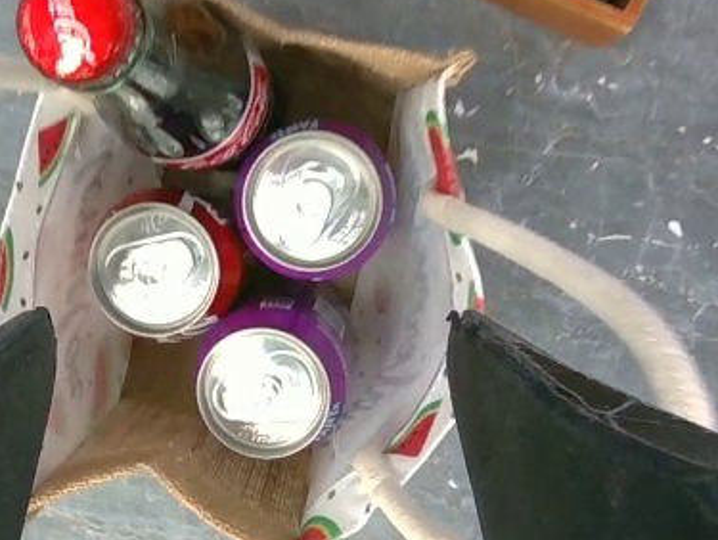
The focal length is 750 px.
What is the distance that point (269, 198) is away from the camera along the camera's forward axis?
11.38 inches

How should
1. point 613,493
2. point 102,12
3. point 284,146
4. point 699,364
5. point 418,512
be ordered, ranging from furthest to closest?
1. point 699,364
2. point 284,146
3. point 418,512
4. point 102,12
5. point 613,493

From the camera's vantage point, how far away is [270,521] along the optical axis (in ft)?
0.939

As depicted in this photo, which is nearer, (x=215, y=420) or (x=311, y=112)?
(x=215, y=420)

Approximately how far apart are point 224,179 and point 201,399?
0.309 feet

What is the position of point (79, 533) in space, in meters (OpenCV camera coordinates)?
(-0.165, 0.155, 0.425)

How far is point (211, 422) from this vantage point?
0.303 metres

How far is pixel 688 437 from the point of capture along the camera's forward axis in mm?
92

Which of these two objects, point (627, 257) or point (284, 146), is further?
point (627, 257)

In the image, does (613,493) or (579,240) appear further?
(579,240)

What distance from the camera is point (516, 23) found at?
393 mm

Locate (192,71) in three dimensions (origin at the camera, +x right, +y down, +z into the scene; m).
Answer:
(-0.049, -0.059, 0.216)

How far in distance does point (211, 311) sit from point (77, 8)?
0.163 metres

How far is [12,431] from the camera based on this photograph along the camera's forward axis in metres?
0.116

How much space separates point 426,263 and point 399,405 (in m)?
0.061

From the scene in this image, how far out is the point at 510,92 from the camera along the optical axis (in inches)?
15.66

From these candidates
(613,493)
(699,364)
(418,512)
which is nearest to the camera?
(613,493)

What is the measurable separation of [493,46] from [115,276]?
228 millimetres

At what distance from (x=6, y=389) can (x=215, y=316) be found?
19.0cm

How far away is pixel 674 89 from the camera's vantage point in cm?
39.9

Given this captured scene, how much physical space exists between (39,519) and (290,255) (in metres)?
0.259

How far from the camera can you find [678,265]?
0.410 meters

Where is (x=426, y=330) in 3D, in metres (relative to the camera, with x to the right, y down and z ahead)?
(0.027, 0.025, 0.320)
